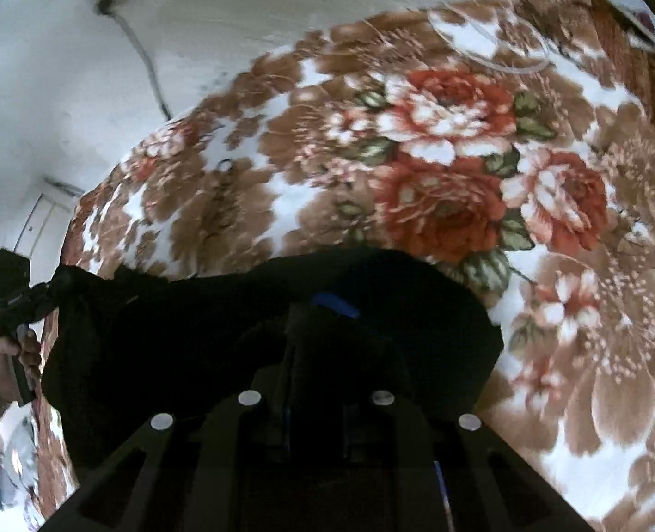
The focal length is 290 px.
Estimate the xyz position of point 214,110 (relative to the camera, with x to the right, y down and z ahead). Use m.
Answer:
(-0.224, -0.316, 0.482)

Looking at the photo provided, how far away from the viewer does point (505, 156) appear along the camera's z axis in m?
0.246

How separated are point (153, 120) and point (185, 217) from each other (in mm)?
398

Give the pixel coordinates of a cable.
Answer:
(142, 54)

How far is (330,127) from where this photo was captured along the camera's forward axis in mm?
358

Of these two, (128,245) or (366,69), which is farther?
(128,245)

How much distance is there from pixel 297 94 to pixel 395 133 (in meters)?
0.192

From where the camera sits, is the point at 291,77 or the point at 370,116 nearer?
the point at 370,116

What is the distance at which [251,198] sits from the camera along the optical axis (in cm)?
37.7

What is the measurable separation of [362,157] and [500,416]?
0.990 ft

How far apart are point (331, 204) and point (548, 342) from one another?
25.5cm

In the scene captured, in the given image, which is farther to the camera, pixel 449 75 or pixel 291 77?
pixel 291 77

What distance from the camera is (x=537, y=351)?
6.62 inches

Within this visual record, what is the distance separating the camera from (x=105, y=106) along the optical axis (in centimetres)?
49.9

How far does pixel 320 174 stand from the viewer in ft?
1.117

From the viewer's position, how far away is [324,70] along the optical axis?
0.376 meters

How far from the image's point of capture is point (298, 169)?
363 mm

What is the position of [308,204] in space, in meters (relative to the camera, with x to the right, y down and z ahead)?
(-0.022, -0.072, 0.326)

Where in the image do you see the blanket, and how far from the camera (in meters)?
(456,162), 0.269 meters
